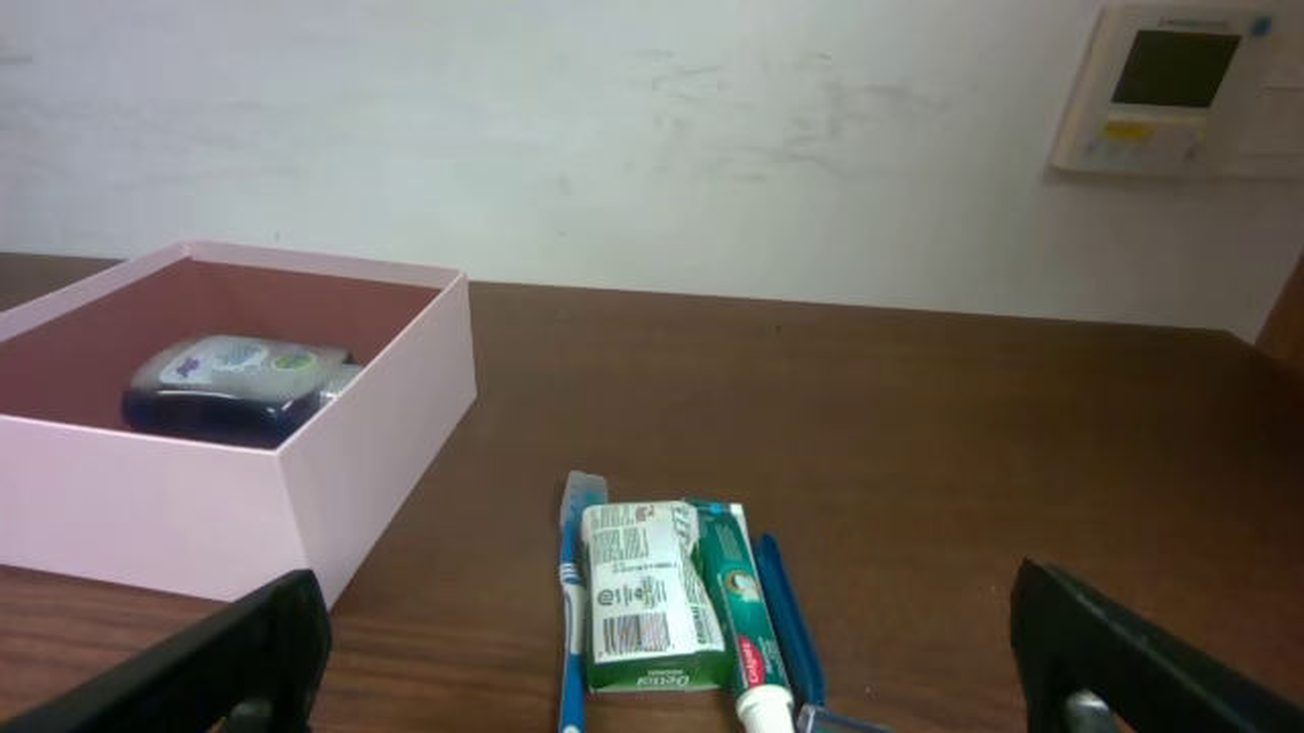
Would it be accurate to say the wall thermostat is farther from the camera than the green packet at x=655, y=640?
yes

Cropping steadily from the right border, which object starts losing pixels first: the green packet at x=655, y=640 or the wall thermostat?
the wall thermostat

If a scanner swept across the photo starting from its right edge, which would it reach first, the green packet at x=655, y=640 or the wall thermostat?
the wall thermostat

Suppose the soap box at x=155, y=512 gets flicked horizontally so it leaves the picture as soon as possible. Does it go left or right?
left

